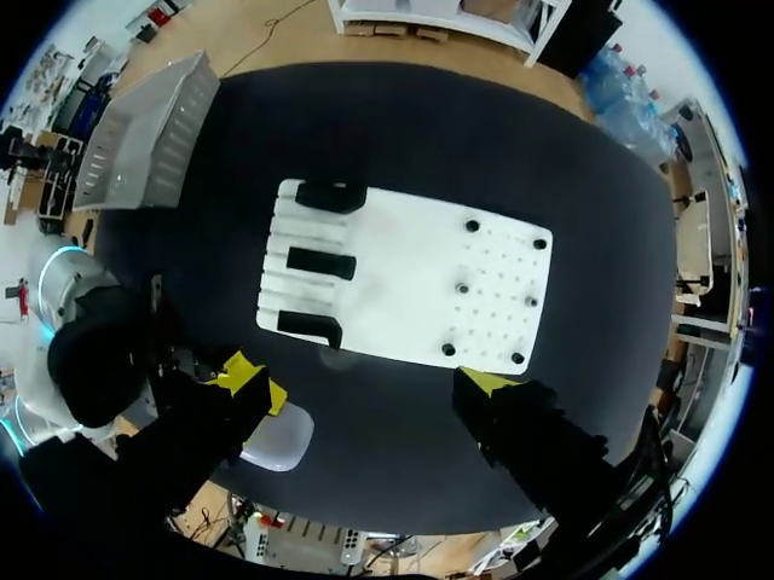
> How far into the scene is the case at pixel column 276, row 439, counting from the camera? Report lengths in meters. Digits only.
0.099
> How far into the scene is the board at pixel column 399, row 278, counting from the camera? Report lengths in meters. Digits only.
0.238
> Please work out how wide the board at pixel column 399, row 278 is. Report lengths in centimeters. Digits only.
15.8
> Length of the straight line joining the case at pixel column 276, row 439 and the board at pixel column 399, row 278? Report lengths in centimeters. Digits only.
17.5
